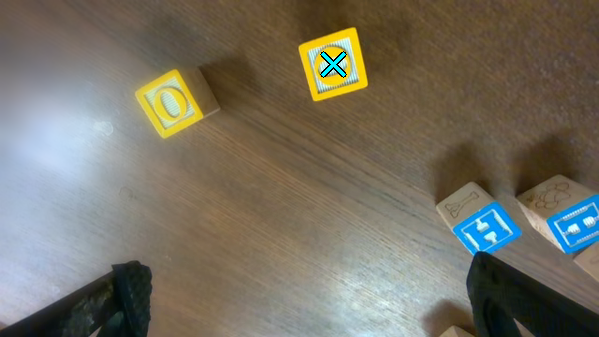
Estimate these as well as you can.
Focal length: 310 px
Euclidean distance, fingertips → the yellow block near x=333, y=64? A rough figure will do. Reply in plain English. I'd put it at 11 centimeters.
